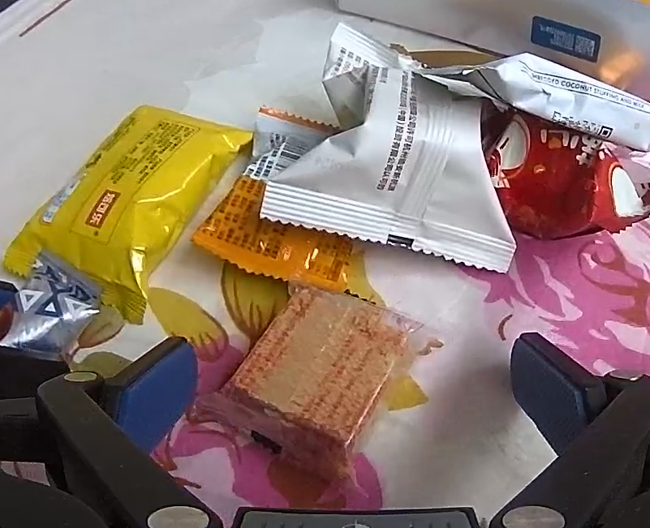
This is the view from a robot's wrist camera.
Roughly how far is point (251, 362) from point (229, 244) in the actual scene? Approximately 4.8 centimeters
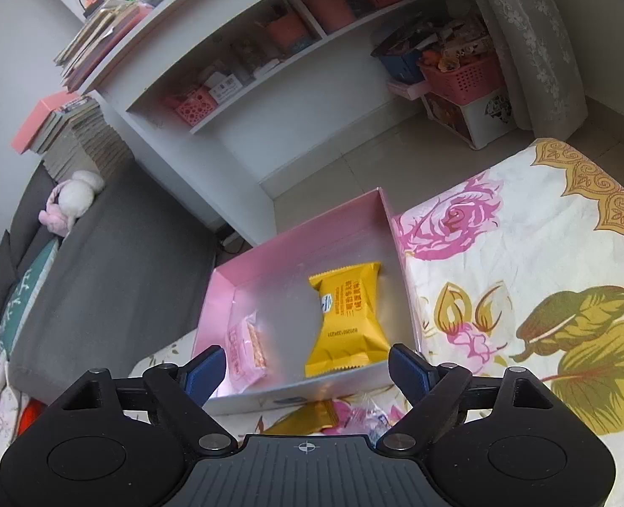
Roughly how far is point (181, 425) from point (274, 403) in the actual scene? Approximately 22.8 centimeters
